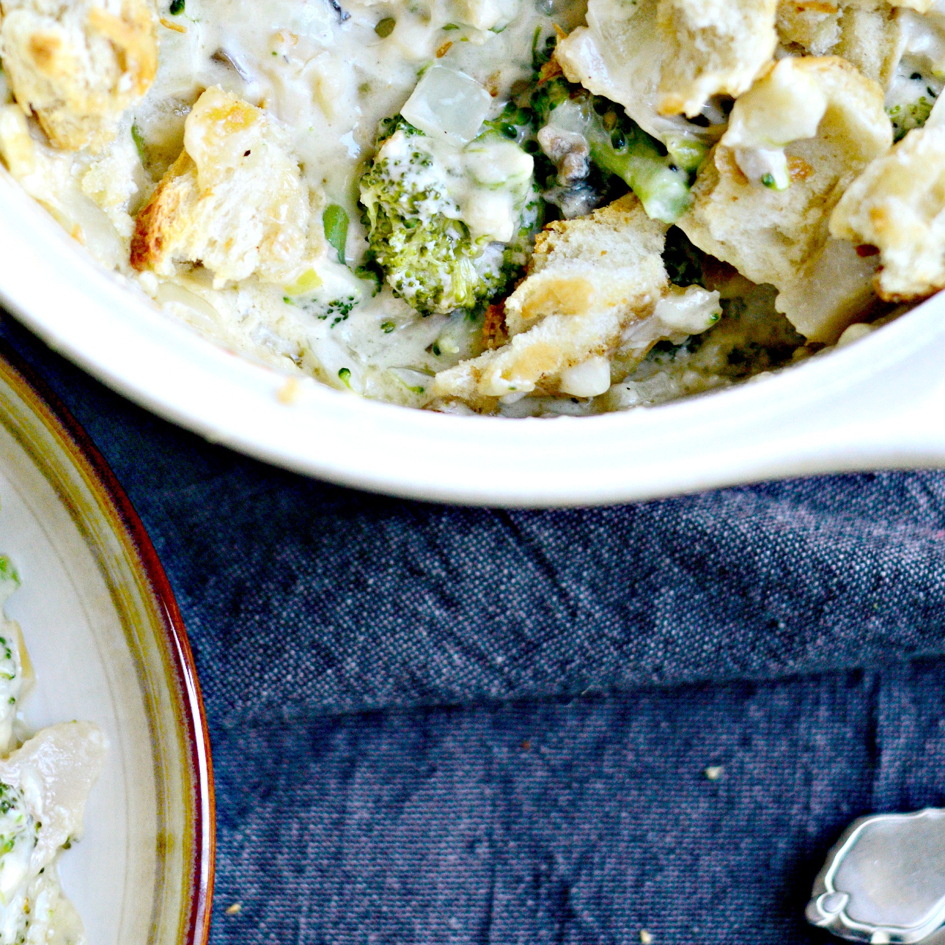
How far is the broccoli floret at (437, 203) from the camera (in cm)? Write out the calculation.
Opposite edges: (421, 130), (421, 312)
Actual size ≈ 3.3 cm
Apparent size = 312 - 130 = 182 px
Focal length ≈ 2530 px
Depth = focal length × actual size / apparent size = 2530 × 3.3 / 182 = 45.9 cm
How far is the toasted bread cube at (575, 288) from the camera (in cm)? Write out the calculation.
Opposite edges: (432, 390), (662, 248)
Actual size ≈ 4.9 cm
Apparent size = √((662 - 432)² + (390 - 248)²) = 270 px
Depth = focal length × actual size / apparent size = 2530 × 4.9 / 270 = 45.9 cm
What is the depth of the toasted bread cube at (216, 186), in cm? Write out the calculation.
Opposite edges: (217, 86), (217, 286)
Actual size ≈ 3.6 cm
Apparent size = 286 - 86 = 200 px
Depth = focal length × actual size / apparent size = 2530 × 3.6 / 200 = 45.5 cm
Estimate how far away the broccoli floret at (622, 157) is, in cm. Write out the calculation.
Opposite edges: (533, 105), (690, 187)
Actual size ≈ 3.2 cm
Apparent size = √((690 - 533)² + (187 - 105)²) = 177 px
Depth = focal length × actual size / apparent size = 2530 × 3.2 / 177 = 45.7 cm
